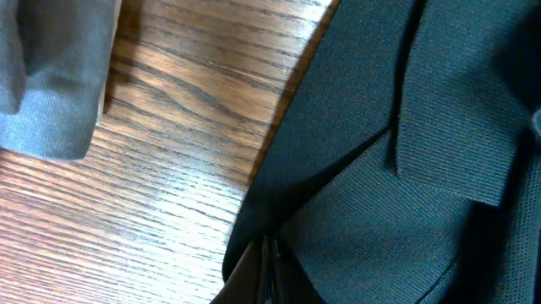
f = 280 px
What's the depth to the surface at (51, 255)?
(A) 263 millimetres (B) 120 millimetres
B
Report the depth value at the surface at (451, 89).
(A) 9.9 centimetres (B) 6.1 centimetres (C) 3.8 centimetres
A
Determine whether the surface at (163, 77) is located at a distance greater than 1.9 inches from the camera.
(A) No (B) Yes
B
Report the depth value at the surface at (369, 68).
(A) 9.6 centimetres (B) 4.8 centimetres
A
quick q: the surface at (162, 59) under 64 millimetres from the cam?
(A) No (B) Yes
A
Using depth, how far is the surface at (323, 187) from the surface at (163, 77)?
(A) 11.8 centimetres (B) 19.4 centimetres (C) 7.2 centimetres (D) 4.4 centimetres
C
